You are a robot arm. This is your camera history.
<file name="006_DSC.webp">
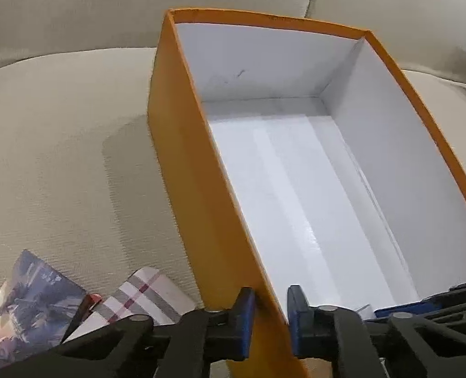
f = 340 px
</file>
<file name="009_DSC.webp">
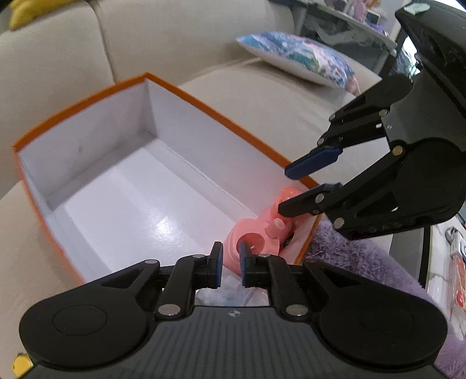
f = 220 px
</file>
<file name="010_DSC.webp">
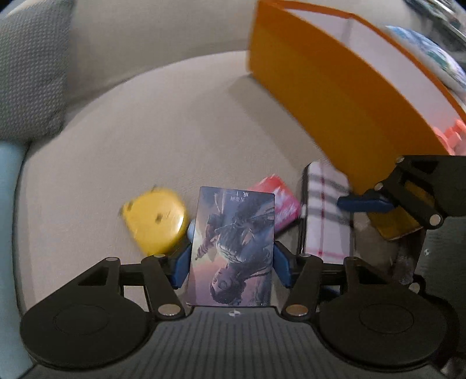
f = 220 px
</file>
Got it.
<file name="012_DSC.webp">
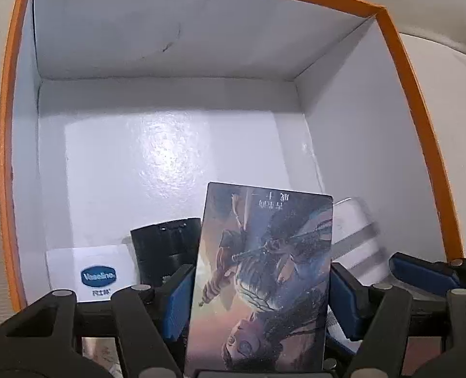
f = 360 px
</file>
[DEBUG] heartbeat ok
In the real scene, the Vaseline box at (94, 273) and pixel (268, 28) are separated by 19 centimetres, point to point.
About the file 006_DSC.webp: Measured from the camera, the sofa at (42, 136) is 28 centimetres away.
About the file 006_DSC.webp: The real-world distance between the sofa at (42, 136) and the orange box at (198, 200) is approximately 18 centimetres.
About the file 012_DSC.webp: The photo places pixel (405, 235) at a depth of 21 centimetres.
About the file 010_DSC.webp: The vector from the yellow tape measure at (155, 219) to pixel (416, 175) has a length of 20 centimetres.
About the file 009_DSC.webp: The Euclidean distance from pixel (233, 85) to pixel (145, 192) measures 36 centimetres.
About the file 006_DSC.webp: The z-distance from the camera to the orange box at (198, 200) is 21 centimetres.
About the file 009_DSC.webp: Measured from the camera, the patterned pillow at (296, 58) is 48 centimetres away.
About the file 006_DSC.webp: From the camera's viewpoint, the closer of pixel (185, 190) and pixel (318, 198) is pixel (185, 190).
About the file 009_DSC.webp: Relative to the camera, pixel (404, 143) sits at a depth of 9 centimetres.
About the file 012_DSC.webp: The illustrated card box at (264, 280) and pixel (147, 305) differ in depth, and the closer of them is pixel (147, 305).
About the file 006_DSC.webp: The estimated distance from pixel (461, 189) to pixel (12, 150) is 40 centimetres.
